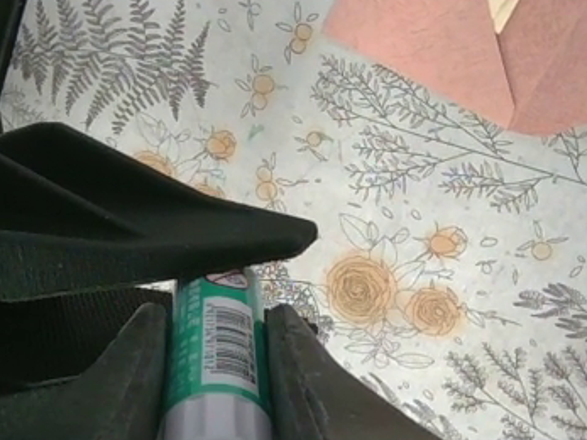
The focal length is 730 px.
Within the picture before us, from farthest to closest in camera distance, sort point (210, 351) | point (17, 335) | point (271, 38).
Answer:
1. point (271, 38)
2. point (17, 335)
3. point (210, 351)

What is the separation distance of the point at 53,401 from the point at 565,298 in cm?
33.8

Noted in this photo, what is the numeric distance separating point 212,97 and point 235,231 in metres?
0.289

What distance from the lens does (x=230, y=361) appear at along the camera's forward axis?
0.403 ft

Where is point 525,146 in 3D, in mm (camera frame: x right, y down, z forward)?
(114, -37, 377)

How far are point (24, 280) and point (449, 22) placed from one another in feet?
0.959

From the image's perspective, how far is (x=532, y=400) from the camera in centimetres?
39.8

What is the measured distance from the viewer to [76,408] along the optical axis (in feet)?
0.285

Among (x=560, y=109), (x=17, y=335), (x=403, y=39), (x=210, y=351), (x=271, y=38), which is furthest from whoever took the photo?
(x=271, y=38)

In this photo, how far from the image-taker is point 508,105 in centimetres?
37.3

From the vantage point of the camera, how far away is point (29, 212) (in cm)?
15.5

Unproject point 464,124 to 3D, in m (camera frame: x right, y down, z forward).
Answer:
(0.086, -0.049, 0.385)

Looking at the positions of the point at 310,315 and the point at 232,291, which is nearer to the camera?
the point at 232,291

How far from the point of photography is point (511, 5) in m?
0.364

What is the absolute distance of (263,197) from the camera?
43.1 centimetres

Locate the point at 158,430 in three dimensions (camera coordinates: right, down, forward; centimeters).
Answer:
(-2.1, 3.2, 11.1)

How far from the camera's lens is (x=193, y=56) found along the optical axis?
430 mm

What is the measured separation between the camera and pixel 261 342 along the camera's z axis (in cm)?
13.5

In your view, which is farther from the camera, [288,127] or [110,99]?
[110,99]

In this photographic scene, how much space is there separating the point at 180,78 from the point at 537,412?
0.896ft

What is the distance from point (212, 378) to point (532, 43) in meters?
0.300

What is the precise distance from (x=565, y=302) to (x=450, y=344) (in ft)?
0.207

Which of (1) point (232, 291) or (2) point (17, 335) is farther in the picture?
(2) point (17, 335)
